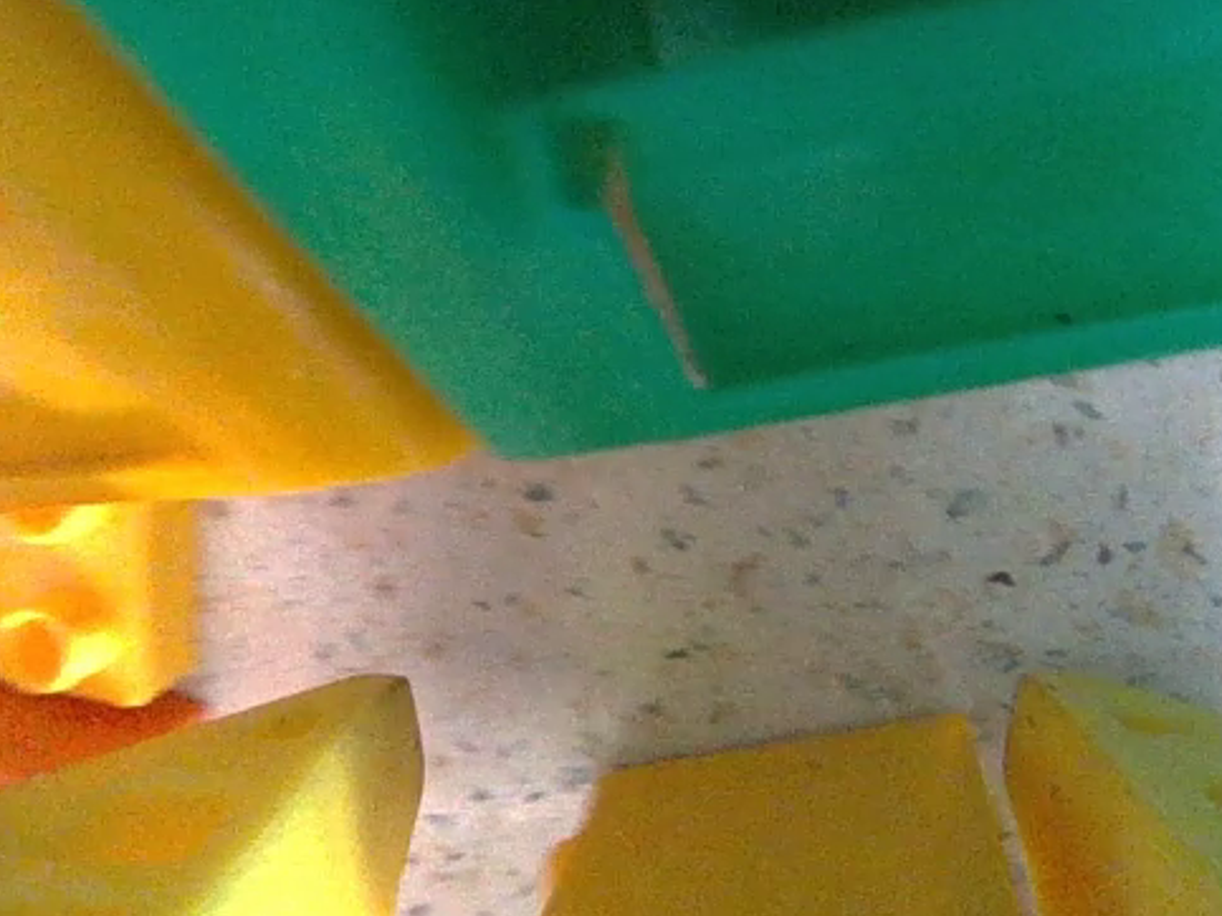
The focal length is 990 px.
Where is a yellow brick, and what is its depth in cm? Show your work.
Pixel: (772, 843)
Edges: (575, 836), (1000, 836)
Apparent size = 1000 − 575 = 425 px
Actual size ≈ 3.9 cm
Depth = focal length × actual size ÷ apparent size = 990 × 3.9 ÷ 425 = 9.1 cm
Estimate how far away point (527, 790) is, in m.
0.11
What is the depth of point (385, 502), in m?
0.10
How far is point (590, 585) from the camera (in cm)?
10.3
